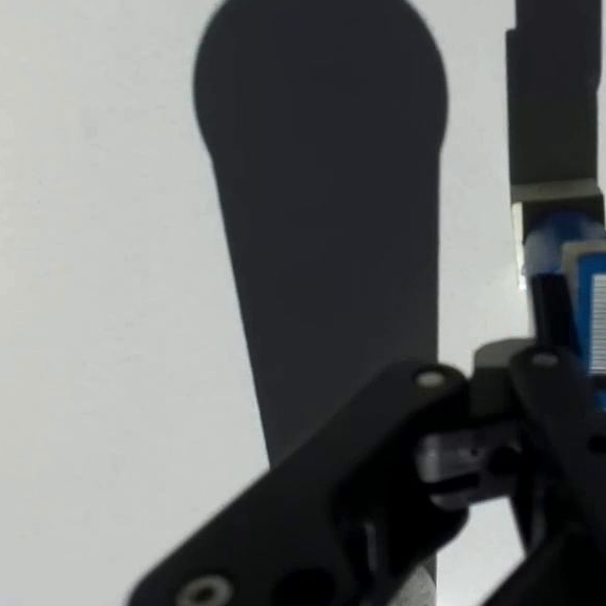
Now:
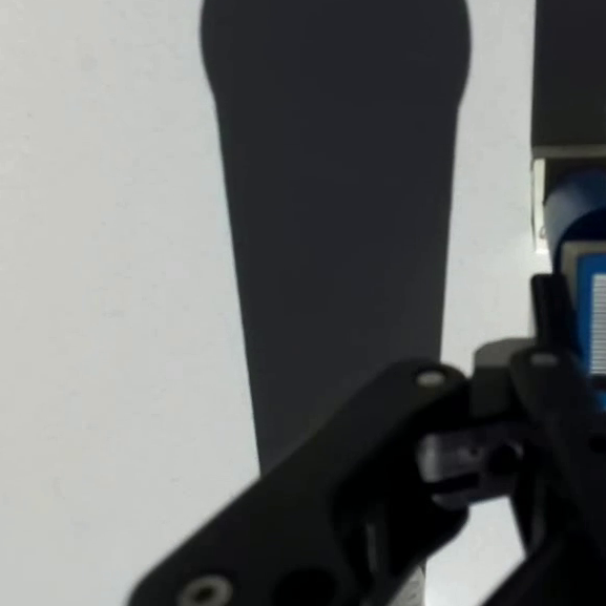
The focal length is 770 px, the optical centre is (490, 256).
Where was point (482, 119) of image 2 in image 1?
[463, 162]
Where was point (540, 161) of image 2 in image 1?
[518, 203]
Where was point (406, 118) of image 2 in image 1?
[392, 164]
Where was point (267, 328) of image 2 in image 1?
[273, 365]
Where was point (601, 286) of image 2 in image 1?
moved
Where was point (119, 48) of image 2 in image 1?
[118, 115]
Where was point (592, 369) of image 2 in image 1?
on the gripper
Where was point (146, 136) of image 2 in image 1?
[149, 194]
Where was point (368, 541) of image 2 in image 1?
on the gripper
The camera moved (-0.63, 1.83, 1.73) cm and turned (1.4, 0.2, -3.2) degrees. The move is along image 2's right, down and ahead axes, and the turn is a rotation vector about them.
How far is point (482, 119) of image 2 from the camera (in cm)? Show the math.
Same point in image 1: (463, 162)
Lens distortion: small
Corrected for the turn = (463, 162) rotated by (-1.4, -0.2, 3.2) degrees = (465, 180)
Disparity in y = 180 - 119 = 61 px
Pixels from centre = 180 - 256 = -76 px
Depth = (focal length · move down - pixels from centre · move ahead) / disparity = (770 · 1.83 - (-76) · 1.73) / 61 = (1409.1 - (-131.48)) / 61 = 1540.58 / 61 = 25.3 cm
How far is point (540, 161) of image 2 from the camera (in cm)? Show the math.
Same point in image 1: (518, 203)
Lens distortion: small
Corrected for the turn = (518, 203) rotated by (-1.4, -0.2, 3.2) degrees = (518, 223)
Disparity in y = 223 - 161 = 62 px
Pixels from centre = 223 - 256 = -33 px
Depth = (focal length · move down - pixels from centre · move ahead) / disparity = (770 · 1.83 - (-33) · 1.73) / 62 = (1409.1 - (-57.09)) / 62 = 1466.19 / 62 = 23.6 cm
